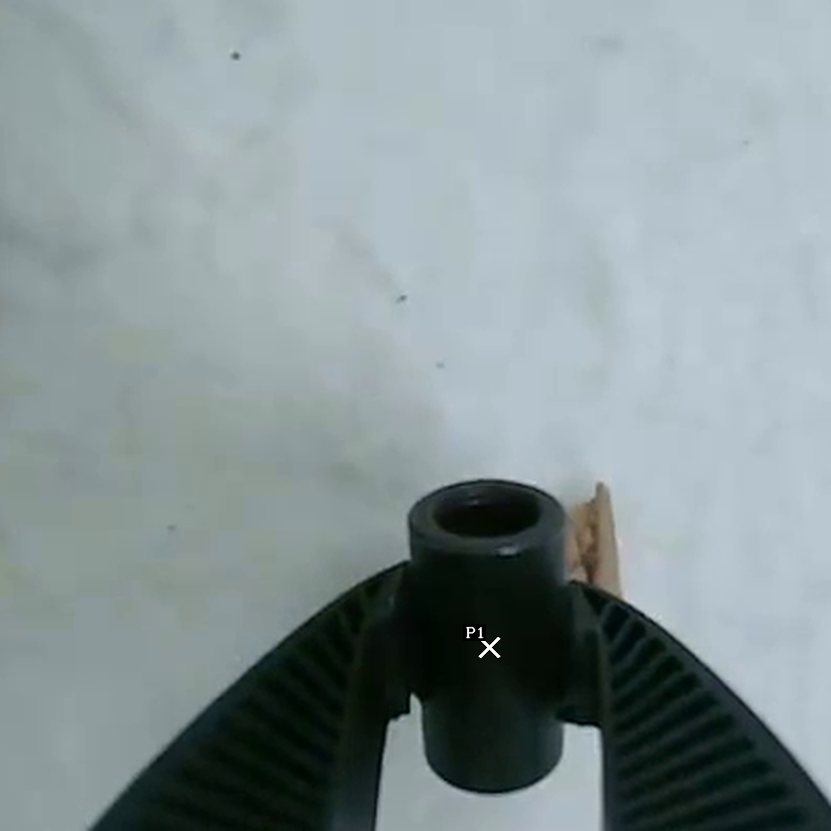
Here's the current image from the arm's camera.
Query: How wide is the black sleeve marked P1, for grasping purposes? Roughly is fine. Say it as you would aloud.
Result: one inch
